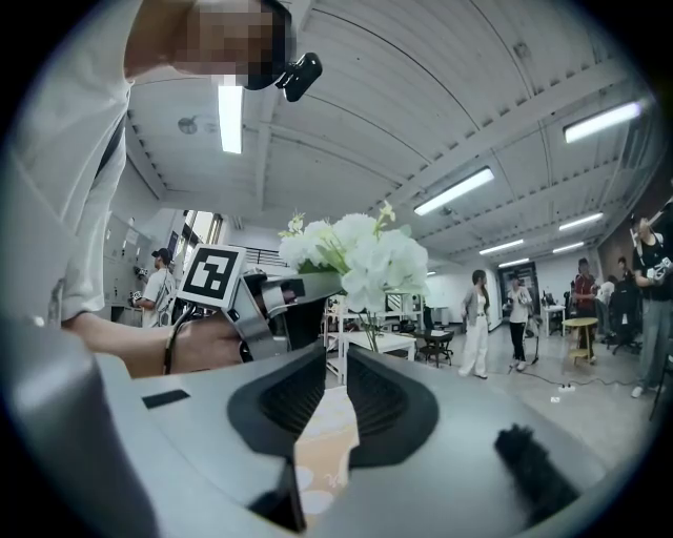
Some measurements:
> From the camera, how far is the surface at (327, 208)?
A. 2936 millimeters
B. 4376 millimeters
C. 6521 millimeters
A. 2936 millimeters
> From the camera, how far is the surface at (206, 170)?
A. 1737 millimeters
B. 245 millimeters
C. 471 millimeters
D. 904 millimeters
A. 1737 millimeters
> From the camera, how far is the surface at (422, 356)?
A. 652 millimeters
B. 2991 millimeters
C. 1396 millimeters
B. 2991 millimeters
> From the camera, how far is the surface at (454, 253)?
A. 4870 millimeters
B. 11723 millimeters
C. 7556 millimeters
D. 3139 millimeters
A. 4870 millimeters
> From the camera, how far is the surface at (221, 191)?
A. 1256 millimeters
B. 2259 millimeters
B. 2259 millimeters
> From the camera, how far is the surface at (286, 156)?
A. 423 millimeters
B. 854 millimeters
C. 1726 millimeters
C. 1726 millimeters
